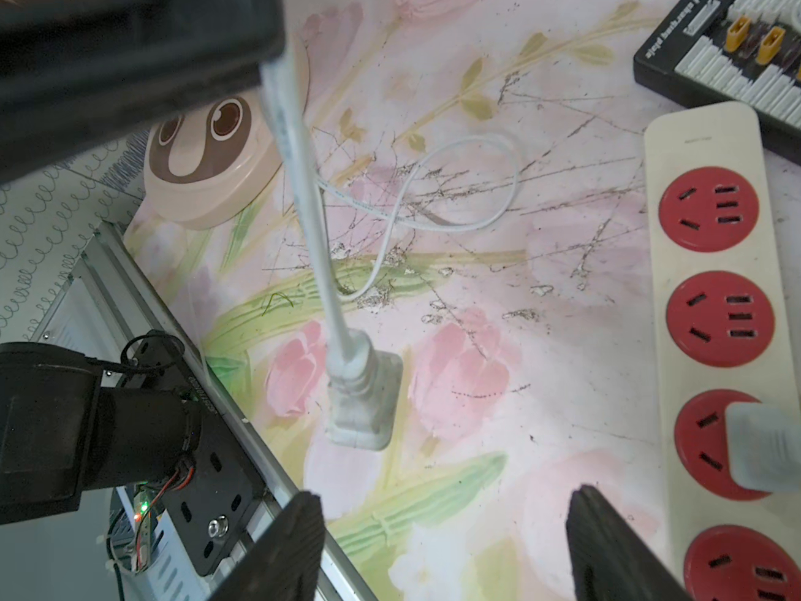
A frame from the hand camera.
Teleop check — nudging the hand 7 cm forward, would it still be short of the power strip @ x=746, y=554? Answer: No
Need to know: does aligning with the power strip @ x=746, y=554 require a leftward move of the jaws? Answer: No
